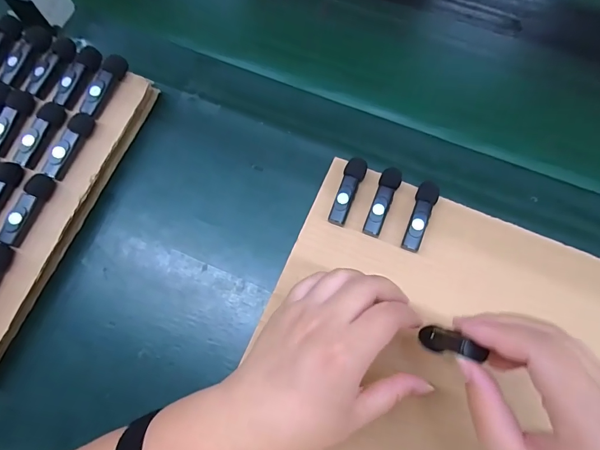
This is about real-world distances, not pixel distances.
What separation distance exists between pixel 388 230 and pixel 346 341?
0.484 feet

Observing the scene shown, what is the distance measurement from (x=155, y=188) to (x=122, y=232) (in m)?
0.051

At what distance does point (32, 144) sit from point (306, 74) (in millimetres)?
267

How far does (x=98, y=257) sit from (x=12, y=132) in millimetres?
139

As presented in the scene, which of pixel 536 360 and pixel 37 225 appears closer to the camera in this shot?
pixel 536 360

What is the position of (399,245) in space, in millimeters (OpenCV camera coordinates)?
(88, 18, 333)

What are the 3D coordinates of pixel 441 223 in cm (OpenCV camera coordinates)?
(12.5, -0.2, 33.3)

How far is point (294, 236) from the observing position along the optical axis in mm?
347

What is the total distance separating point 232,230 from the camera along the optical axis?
1.151ft

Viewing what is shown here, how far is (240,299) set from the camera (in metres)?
0.337

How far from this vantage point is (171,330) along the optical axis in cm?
33.0

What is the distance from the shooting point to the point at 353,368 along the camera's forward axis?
214 mm

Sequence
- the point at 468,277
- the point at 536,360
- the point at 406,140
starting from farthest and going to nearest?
1. the point at 406,140
2. the point at 468,277
3. the point at 536,360

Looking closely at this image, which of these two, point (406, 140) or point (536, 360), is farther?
point (406, 140)

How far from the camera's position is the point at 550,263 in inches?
12.51

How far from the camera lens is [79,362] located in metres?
0.328

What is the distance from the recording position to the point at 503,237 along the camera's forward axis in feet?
1.073

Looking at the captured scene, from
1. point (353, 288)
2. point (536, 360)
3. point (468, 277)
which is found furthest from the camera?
point (468, 277)

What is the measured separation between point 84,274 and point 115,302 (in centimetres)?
4.0

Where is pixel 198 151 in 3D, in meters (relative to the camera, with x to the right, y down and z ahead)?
(-0.099, -0.071, 0.373)

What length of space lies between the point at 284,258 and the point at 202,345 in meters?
0.102

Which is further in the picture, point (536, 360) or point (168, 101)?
point (168, 101)

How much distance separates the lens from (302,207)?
1.158ft
